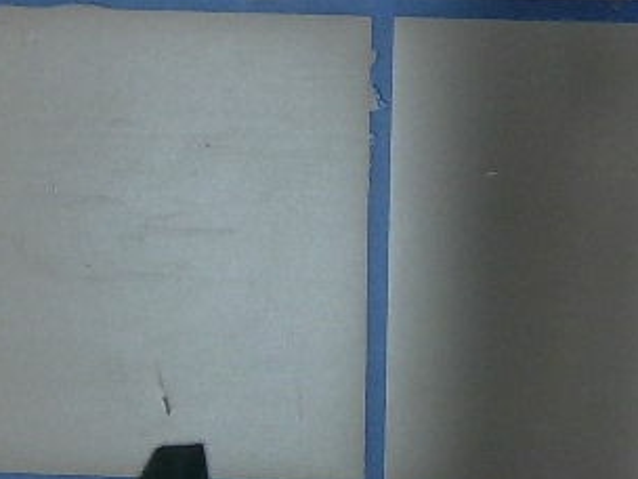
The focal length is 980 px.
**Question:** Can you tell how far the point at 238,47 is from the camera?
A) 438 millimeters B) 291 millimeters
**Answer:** A) 438 millimeters

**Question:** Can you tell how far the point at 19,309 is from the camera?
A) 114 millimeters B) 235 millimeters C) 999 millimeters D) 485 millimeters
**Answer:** D) 485 millimeters

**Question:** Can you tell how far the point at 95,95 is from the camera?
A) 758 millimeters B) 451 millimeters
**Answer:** B) 451 millimeters

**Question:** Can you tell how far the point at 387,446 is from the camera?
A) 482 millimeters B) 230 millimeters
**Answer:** A) 482 millimeters

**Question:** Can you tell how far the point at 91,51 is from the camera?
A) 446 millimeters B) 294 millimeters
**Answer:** A) 446 millimeters

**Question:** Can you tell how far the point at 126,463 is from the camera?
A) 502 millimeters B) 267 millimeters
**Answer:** A) 502 millimeters

